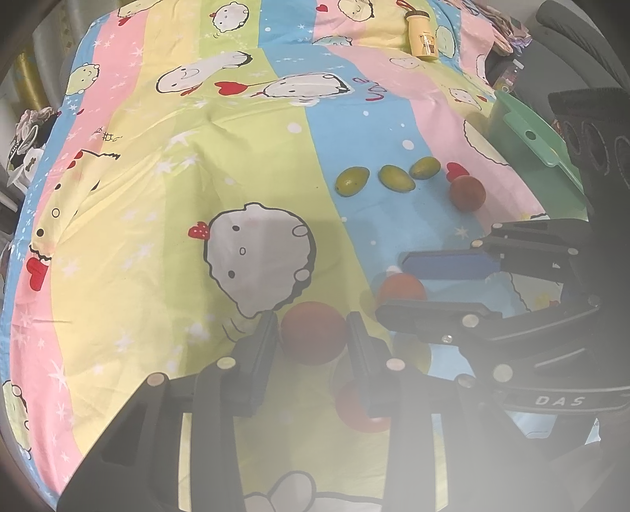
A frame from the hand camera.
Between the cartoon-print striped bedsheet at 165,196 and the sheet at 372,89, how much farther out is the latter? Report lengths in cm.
9.0 cm
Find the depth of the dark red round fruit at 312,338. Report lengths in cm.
10.1 cm
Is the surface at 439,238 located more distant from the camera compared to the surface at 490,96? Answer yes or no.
no
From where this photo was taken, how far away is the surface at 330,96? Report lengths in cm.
20.0 cm
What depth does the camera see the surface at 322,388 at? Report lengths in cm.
10.9 cm
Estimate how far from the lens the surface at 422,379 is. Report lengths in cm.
6.6 cm
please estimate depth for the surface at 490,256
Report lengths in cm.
10.8 cm
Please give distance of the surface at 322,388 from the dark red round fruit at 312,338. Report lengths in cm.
3.2 cm
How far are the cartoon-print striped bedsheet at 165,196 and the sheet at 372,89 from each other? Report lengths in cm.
24.3 cm
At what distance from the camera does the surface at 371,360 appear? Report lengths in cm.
7.9 cm
